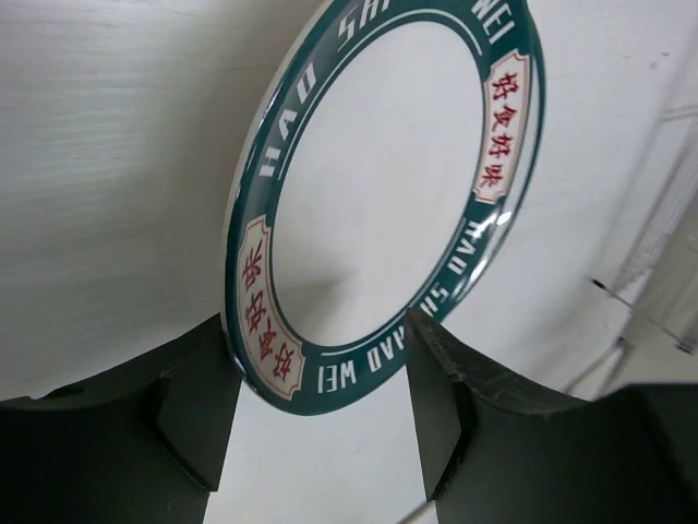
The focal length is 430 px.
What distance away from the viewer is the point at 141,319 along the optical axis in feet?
0.52

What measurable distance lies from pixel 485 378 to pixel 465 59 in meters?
0.16

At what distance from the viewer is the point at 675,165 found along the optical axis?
1.585 ft

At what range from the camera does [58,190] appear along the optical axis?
122 mm

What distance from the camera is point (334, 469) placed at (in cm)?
31.8

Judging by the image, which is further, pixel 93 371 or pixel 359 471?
pixel 359 471

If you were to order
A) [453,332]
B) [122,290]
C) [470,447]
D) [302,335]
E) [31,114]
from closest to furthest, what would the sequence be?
[470,447]
[31,114]
[122,290]
[302,335]
[453,332]

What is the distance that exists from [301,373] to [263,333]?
0.120 feet

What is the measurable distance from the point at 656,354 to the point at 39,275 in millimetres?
990

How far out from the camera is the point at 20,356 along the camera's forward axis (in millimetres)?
138

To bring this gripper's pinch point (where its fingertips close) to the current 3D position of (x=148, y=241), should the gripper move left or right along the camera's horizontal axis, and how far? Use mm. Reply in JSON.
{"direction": "left", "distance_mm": 61}

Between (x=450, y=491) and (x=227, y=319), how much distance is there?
7.1 centimetres

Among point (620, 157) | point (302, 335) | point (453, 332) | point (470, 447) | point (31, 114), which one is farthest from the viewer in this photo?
point (620, 157)

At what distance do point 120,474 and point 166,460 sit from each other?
1.6 cm

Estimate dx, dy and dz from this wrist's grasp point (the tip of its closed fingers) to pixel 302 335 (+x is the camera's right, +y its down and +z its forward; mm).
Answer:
(-12, 15, 45)

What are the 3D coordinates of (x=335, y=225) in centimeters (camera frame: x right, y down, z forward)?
(-0.2, -1.8, 19.3)

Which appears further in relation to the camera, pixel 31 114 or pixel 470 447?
pixel 31 114

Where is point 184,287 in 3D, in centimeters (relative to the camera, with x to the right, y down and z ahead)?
(-6.0, 0.8, 16.4)

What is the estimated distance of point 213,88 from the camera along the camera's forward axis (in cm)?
13.6

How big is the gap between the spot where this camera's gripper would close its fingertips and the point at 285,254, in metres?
0.04

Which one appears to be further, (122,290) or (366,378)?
(366,378)

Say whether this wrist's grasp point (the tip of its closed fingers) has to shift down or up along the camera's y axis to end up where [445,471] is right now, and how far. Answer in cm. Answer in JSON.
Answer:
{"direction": "down", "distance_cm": 2.6}

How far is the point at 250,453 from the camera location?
242 mm

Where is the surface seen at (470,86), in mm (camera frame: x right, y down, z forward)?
(61, -84, 200)

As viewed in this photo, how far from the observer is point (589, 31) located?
251 mm

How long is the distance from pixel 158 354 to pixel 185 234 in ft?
0.22

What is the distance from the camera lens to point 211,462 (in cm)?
11.0
